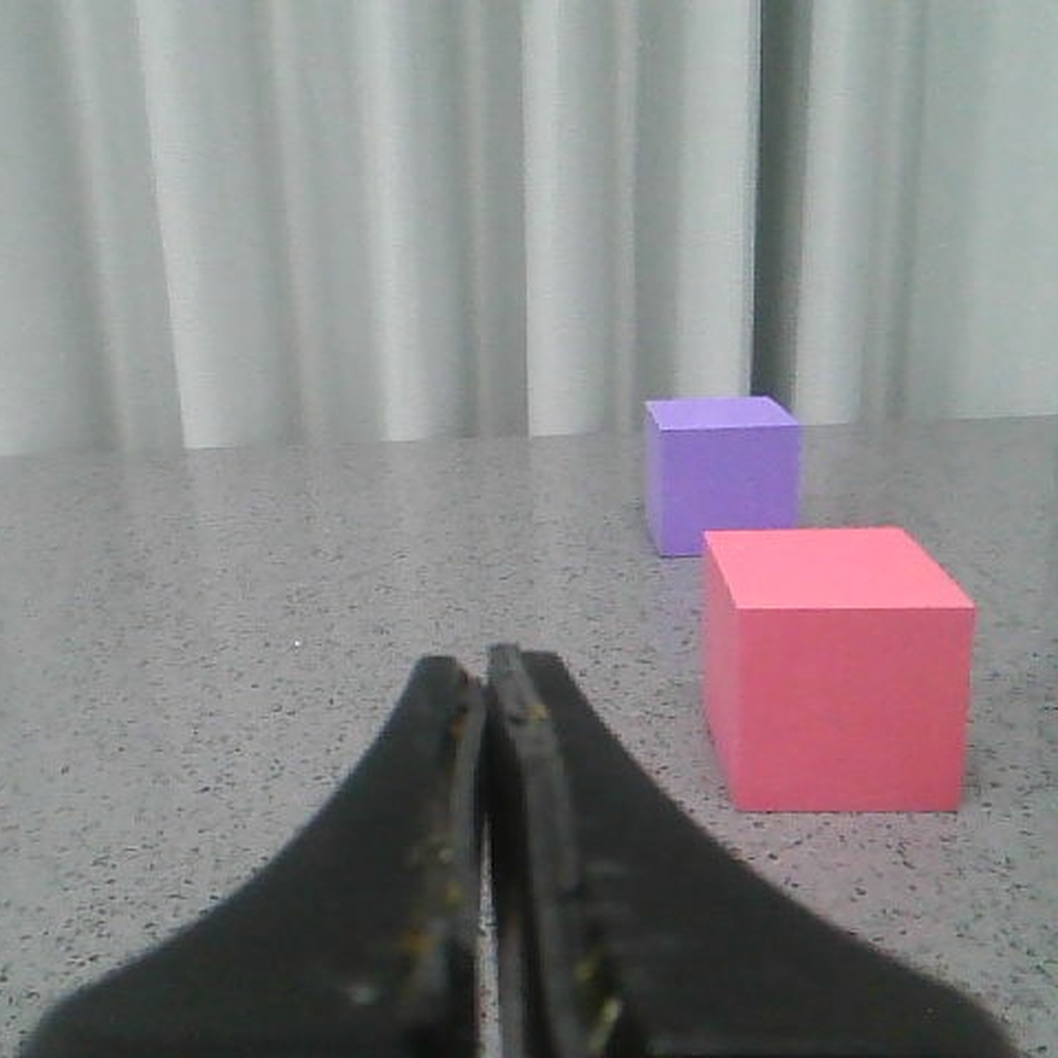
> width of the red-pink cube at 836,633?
around 7.2 centimetres
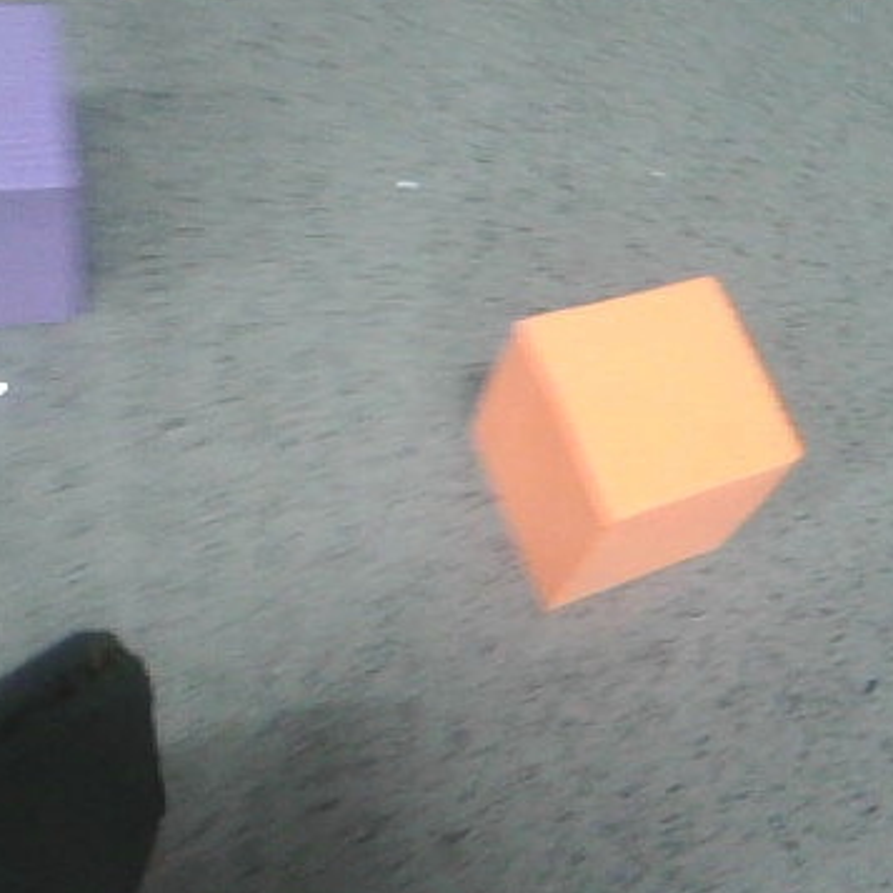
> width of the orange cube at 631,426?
around 8.3 centimetres
